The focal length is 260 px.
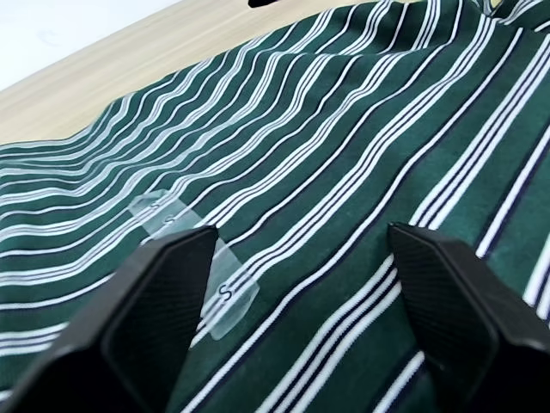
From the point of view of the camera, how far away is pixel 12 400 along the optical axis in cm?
4.0

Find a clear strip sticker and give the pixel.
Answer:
(229, 292)

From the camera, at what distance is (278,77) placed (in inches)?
7.91

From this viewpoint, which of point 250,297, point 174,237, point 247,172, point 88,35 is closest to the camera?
point 174,237

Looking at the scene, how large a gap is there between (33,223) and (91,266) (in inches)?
2.49

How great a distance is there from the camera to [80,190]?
0.625ft

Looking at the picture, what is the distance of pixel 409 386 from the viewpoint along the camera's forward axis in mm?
76

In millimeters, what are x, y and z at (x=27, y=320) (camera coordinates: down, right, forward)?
(45, -117, 118)

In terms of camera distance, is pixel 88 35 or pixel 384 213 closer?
pixel 384 213

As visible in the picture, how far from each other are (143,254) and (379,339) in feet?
0.251

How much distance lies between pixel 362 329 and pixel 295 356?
0.025 meters

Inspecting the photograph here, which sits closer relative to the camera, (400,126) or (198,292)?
(198,292)

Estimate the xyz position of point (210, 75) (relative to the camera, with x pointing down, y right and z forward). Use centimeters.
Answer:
(-13.9, -6.5, 24.7)

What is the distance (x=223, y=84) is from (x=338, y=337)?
228mm

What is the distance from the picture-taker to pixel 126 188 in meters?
0.177

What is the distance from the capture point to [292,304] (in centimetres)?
9.8

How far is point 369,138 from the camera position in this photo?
134 mm

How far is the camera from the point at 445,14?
170 mm
